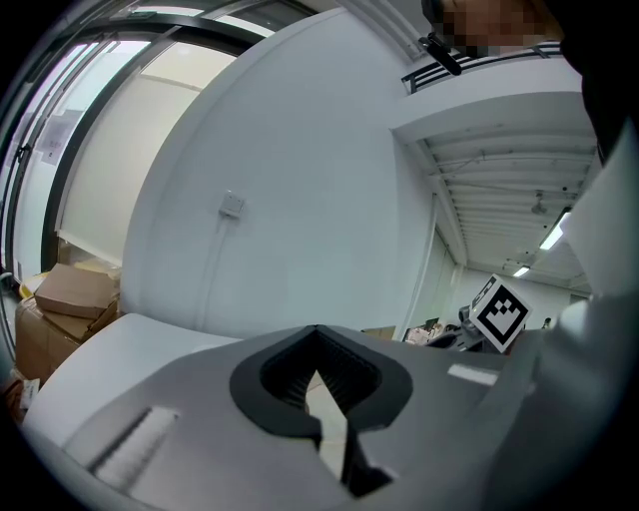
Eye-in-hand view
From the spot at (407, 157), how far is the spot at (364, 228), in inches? 40 inches
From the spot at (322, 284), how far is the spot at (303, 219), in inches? 15 inches
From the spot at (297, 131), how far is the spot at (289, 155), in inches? 6 inches
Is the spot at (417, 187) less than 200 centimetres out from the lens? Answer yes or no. Yes
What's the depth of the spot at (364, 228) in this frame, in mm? 960 millimetres
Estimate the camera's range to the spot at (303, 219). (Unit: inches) 29 inches
